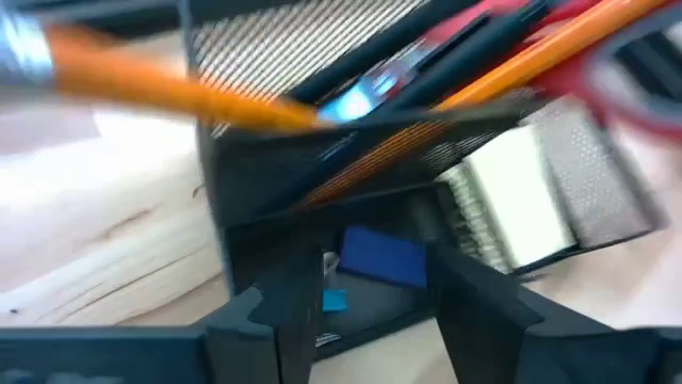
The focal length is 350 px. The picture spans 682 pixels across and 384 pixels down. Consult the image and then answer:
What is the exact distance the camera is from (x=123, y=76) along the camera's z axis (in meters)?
0.06

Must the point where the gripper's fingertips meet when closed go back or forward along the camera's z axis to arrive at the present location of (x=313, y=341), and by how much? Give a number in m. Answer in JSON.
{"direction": "back", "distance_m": 0.022}

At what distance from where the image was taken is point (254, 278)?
15.0cm

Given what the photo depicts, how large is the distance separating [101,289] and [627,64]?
1.406ft

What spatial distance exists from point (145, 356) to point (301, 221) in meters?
0.13

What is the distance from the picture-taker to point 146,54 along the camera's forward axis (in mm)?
184

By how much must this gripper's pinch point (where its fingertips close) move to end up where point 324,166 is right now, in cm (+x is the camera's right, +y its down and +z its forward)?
(-1.6, -2.8, 0.2)

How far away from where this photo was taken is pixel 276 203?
13.3 cm

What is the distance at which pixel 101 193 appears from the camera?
15.2 centimetres

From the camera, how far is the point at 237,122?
7.6cm

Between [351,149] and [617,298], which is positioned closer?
[351,149]

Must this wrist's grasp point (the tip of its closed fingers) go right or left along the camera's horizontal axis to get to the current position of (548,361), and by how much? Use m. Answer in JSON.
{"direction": "right", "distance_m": 0.020}

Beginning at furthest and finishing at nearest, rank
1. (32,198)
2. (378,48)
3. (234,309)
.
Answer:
1. (32,198)
2. (378,48)
3. (234,309)

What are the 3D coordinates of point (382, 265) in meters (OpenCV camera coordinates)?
(0.018, 0.033, 0.165)

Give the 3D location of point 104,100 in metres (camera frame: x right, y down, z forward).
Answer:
(-0.040, -0.016, 0.058)

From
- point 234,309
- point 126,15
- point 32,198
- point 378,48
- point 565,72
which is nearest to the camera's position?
point 234,309

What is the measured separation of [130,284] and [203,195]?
48mm

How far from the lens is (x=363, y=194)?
6.70 inches

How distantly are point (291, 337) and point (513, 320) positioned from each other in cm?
4.0

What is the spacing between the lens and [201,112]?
6.9 cm

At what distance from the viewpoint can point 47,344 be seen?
0.04m

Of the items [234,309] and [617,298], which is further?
[617,298]

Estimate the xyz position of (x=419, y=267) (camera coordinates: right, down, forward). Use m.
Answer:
(0.037, 0.035, 0.170)

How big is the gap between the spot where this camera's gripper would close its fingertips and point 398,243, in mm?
65

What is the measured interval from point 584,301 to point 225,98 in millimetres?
234

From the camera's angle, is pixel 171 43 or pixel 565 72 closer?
pixel 565 72

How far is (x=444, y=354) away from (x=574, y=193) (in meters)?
0.14
